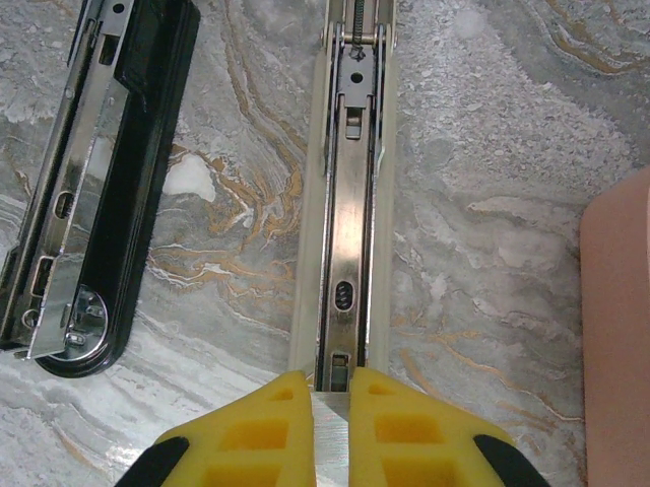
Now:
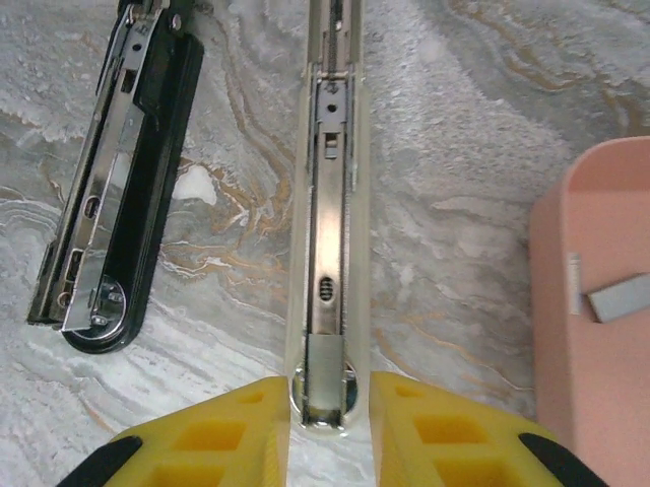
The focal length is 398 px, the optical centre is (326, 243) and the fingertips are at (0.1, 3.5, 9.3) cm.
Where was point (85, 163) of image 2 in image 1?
[56, 150]
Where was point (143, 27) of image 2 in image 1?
out of view
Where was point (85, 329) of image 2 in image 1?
[58, 352]
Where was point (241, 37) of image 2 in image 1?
[244, 2]
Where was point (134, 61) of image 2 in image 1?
[115, 25]
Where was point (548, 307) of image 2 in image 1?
[604, 323]
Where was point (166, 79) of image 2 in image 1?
[154, 49]
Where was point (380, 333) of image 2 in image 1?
[407, 354]
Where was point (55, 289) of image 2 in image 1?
[19, 305]
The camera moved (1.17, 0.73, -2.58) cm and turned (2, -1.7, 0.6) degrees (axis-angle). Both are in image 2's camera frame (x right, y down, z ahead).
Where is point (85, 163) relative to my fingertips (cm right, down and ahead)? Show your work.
Same point in image 1: (56, 150)
Lens distortion: small
Without the rotation = (56, 150) rotated by (-2, 1.7, -0.6) degrees = (74, 169)
Parallax in x = 74 - 85 = -11 px
Pixels from centre = 74 - 326 = -252 px
Depth = (focal length * move right - pixels from centre * move ahead) / parallax = (398 * 1.17 - (-252) * (-2.58)) / (-11) = (465.66 - 650.16) / (-11) = -184.5 / (-11) = 16.8 cm
Right of the camera = (x - centre x) * depth / focal length = (85 - 326) * 16.8 / 398 = -10.2 cm
Down from the camera = (y - centre y) * depth / focal length = (163 - 243) * 16.8 / 398 = -3.4 cm
Offset = (right, down, depth) - fingertips = (-10.2, -3.4, 16.8) - (0.1, 3.5, 9.3) = (-10.3, -6.9, 7.5) cm
Between the fingers? no
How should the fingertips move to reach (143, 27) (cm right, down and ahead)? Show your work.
Same point in image 1: out of view, so can't triangulate
Depth by eye: about 16.6 cm
Right of the camera = (x - centre x) * depth / focal length = (143 - 326) * 16.6 / 398 = -7.6 cm
Down from the camera = (y - centre y) * depth / focal length = (27 - 243) * 16.6 / 398 = -9.0 cm
Offset = (right, down, depth) - fingertips = (-7.6, -9.0, 16.6) - (0.1, 3.5, 9.3) = (-7.7, -12.5, 7.3) cm
Between the fingers? no
